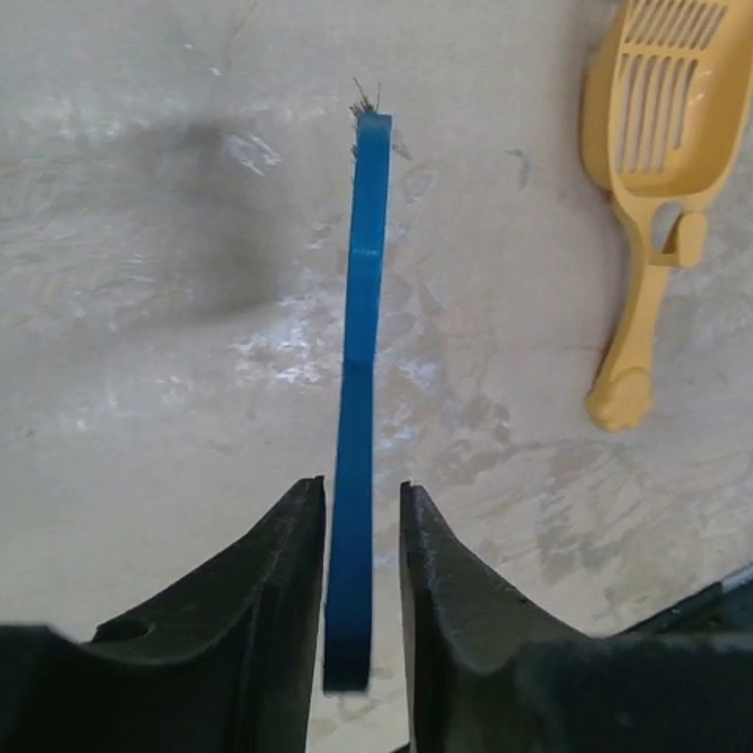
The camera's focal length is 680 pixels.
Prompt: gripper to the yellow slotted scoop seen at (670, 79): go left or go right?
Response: Right

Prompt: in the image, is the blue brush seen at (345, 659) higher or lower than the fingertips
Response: Lower

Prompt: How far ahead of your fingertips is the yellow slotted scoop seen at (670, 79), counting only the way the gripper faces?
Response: 27.2 centimeters

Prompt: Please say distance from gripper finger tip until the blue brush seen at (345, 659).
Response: 3.9 centimeters

